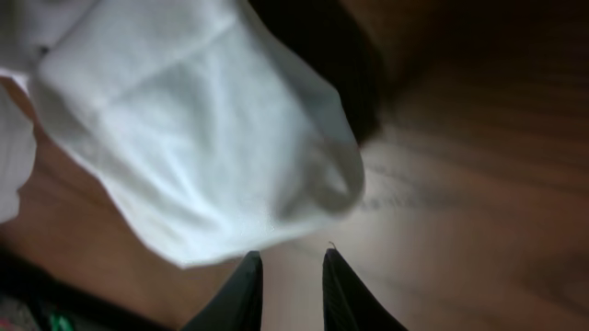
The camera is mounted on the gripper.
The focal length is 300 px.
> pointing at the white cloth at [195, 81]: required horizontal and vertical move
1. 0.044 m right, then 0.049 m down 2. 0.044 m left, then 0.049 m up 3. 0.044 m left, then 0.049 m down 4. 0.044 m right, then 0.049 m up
2
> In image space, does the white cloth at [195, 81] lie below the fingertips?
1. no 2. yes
1
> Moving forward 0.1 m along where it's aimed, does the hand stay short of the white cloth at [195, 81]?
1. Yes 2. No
2
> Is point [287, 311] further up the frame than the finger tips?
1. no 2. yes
1
